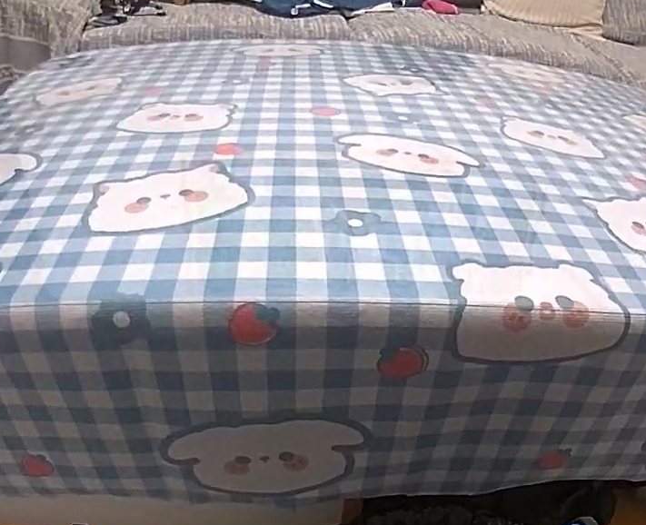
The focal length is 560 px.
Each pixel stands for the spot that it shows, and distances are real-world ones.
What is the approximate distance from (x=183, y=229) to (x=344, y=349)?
0.383ft

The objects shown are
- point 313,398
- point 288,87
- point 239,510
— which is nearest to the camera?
point 313,398

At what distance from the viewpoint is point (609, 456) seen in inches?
13.86

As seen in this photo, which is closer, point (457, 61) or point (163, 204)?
point (163, 204)

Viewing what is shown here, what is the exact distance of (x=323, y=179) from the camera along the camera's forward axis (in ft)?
1.232

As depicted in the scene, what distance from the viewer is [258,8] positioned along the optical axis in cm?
125.5

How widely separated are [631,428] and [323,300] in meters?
0.242

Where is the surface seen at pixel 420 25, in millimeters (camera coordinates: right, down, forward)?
(219, -563, 1217)

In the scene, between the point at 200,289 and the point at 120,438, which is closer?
the point at 200,289

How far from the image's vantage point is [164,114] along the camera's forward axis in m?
0.483

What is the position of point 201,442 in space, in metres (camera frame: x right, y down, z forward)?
(-0.073, 0.105, 0.314)

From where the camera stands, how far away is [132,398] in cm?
29.1

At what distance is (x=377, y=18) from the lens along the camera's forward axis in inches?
49.92

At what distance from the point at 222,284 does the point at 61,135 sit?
28.2 centimetres

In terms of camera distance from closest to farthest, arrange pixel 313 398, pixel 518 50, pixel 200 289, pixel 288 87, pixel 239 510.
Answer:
pixel 200 289 < pixel 313 398 < pixel 239 510 < pixel 288 87 < pixel 518 50

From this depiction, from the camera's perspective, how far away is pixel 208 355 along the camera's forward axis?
276 millimetres

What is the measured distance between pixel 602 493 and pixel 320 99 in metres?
0.471

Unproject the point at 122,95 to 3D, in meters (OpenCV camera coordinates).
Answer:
(-0.203, -0.179, 0.536)

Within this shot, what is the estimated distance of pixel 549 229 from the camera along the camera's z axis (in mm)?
342

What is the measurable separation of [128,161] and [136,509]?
0.920 feet

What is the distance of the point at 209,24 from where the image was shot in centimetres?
114.0

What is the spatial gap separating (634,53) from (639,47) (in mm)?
232

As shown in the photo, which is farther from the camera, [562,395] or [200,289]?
[562,395]
